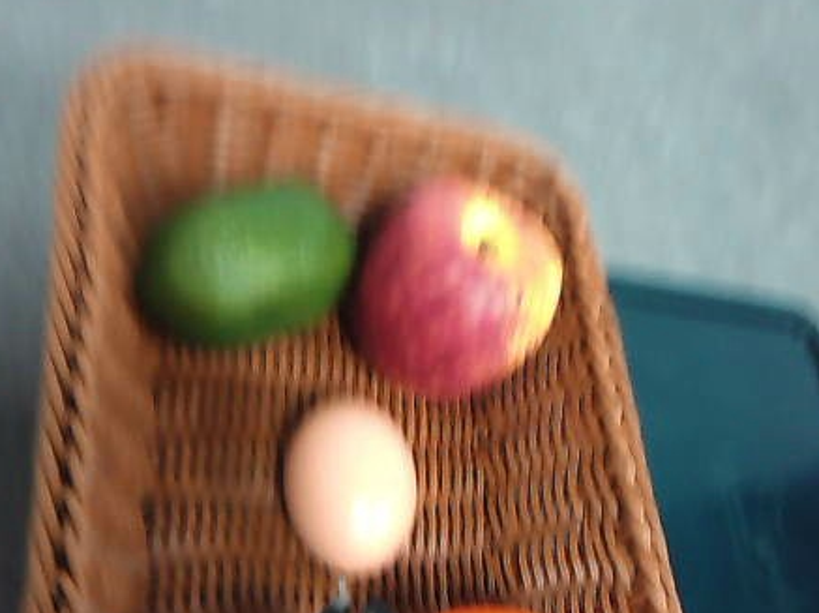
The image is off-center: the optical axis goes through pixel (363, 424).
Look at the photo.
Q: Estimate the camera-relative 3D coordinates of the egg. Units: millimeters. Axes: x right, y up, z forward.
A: [-4, -12, 273]
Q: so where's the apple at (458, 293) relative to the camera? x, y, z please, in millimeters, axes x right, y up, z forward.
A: [31, 43, 281]
